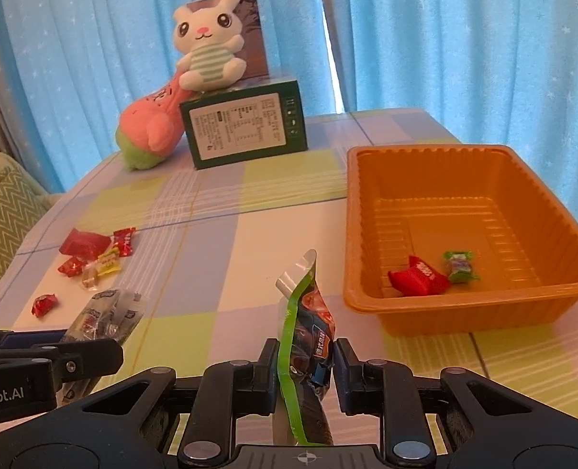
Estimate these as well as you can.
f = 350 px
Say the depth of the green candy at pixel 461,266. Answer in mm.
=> 301 millimeters
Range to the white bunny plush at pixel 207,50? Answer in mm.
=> 548 millimeters
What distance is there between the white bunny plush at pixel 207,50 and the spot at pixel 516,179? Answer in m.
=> 0.511 meters
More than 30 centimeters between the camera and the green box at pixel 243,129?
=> yes
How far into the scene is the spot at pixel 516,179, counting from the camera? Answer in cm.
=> 35.6 centimeters
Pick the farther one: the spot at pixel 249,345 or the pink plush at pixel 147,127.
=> the pink plush at pixel 147,127
